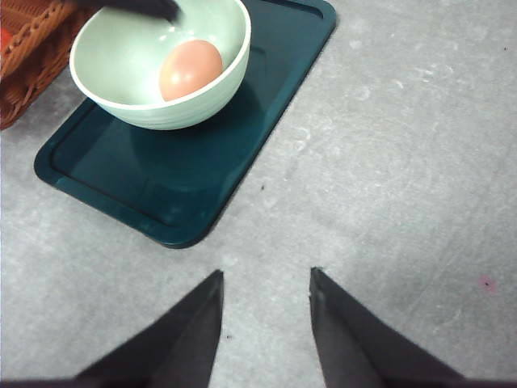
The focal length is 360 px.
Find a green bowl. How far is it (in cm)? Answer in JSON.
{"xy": [121, 48], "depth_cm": 29.9}
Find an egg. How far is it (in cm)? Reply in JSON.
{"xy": [192, 65], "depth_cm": 27.5}
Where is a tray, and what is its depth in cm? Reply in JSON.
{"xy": [166, 182], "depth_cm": 28.0}
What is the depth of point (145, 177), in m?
0.284
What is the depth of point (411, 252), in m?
0.241
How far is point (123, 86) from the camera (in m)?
0.298
